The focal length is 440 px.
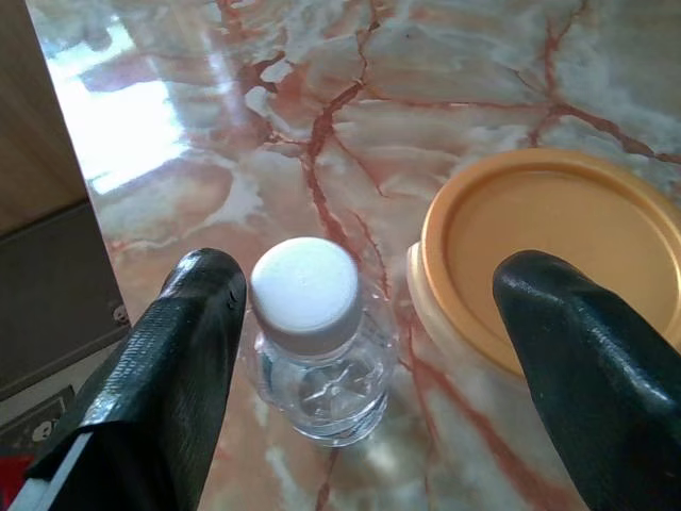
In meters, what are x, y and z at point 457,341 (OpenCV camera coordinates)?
(0.045, 0.035, 0.173)

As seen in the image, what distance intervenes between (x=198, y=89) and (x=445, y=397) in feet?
0.965

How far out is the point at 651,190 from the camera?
0.670 ft

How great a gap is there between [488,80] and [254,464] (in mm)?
316

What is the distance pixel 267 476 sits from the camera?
0.643 feet

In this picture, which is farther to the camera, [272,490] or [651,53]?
[651,53]

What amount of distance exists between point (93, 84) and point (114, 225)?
0.160 meters

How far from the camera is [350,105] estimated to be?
32.7 centimetres

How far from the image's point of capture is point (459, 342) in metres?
0.172

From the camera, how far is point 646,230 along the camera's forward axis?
0.654 feet

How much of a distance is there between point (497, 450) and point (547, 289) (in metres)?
0.148

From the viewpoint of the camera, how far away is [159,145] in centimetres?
31.1

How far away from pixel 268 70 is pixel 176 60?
85 mm

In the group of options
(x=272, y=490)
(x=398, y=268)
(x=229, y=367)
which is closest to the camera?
(x=229, y=367)

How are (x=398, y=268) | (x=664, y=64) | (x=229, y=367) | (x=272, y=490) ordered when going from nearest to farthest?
(x=229, y=367) → (x=272, y=490) → (x=398, y=268) → (x=664, y=64)

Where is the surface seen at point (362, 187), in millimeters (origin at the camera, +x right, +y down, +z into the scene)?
(11, -43, 283)

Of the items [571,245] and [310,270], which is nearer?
[310,270]

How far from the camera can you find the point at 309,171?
292 millimetres

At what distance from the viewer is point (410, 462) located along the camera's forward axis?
0.197 meters

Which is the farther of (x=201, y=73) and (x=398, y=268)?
(x=201, y=73)

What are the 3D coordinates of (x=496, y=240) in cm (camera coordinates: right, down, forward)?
(7.0, -0.6, 19.8)

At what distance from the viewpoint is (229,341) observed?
0.091 meters
